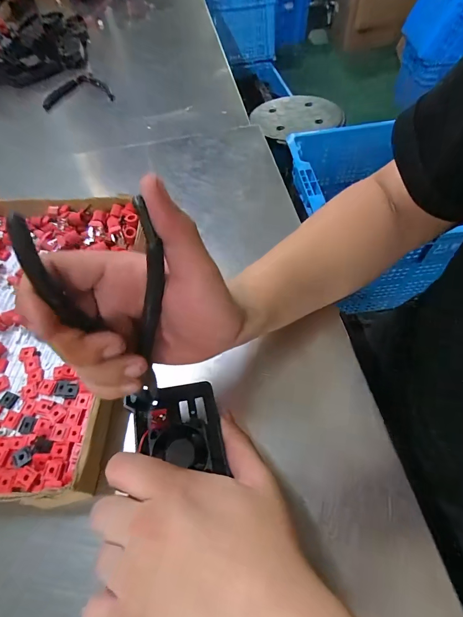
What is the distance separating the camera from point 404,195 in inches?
11.15

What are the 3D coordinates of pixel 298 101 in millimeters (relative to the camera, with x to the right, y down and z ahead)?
(228, -707, 1095)

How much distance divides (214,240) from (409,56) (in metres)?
1.91

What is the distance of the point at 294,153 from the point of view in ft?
2.54

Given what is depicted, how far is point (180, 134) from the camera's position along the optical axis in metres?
0.52

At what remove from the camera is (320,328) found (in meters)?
0.34

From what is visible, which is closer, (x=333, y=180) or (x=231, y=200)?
(x=231, y=200)

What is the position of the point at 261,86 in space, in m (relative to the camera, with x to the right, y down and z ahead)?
(0.147, -1.101, 1.585)

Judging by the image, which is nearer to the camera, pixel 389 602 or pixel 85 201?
pixel 389 602

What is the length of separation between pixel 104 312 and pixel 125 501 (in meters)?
0.12

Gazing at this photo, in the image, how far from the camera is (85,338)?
17.5cm

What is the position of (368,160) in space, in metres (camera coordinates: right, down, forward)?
(0.359, -0.388, 0.839)

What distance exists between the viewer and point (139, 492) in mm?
192

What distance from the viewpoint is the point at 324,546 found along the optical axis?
25.0 centimetres

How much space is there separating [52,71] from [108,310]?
0.74 meters

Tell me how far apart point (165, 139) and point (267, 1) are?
1656mm

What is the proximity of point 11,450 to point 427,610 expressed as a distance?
32.4 cm

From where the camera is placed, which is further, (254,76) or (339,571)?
(254,76)

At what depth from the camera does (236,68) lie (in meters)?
1.64

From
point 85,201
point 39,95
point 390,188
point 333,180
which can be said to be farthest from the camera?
point 333,180

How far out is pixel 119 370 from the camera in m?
0.19

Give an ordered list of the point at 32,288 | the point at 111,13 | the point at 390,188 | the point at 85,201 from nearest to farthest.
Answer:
the point at 32,288 < the point at 390,188 < the point at 85,201 < the point at 111,13
